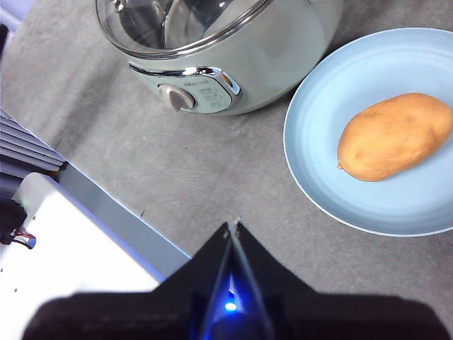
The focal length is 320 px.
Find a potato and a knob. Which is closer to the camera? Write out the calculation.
Potato: pixel (387, 138), depth ≈ 25.7 cm
Knob: pixel (173, 95), depth ≈ 31.5 cm
Depths: 25.7 < 31.5
Closer: potato
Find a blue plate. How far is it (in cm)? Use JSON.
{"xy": [387, 64], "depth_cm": 32.7}
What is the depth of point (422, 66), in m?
0.31
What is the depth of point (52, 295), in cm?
43.5
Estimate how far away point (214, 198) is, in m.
0.37
